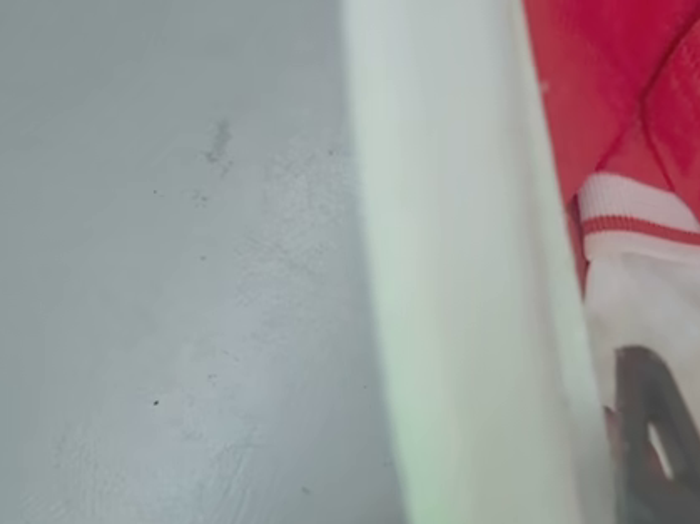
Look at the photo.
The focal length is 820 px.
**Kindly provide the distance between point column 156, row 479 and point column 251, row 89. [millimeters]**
approx 198 mm

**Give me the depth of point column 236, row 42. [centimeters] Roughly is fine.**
That's 43 cm.

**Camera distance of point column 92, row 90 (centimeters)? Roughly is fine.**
About 44 cm.

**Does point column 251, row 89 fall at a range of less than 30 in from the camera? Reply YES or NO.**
YES

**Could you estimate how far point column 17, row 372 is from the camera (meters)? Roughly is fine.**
It's about 0.45 m away.

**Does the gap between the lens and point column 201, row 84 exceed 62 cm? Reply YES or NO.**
NO

